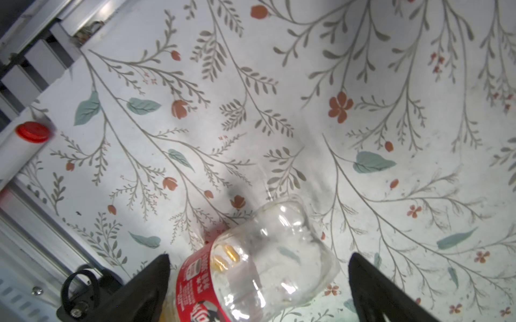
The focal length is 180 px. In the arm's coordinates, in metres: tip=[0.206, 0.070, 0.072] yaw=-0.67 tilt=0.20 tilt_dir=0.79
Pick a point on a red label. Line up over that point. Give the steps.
Red label: pixel (197, 304)
Spot straight below the gripper: (256, 204)
Gap right in the picture ≈ -0.036 m
Gap up in the picture ≈ -0.034 m
Picture right, in the arm's axes = (cos(yaw), sin(yaw)) = (cos(-0.67), sin(-0.67)) = (0.784, -0.621)
Picture up, in the arm's axes = (-sin(yaw), cos(yaw)) = (0.621, 0.784)
Move = gap right × picture right + gap up × picture up = -0.036 × (0.784, -0.621) + (-0.034) × (0.621, 0.784) = (-0.049, -0.004) m
Goal = tip + move = (0.206, 0.070) + (-0.049, -0.004) = (0.157, 0.066) m
Distance to move = √((-0.049)² + (-0.004)²) = 0.049 m
Lined up before moving (within 0.02 m)? 0.049 ≥ 0.02, so no
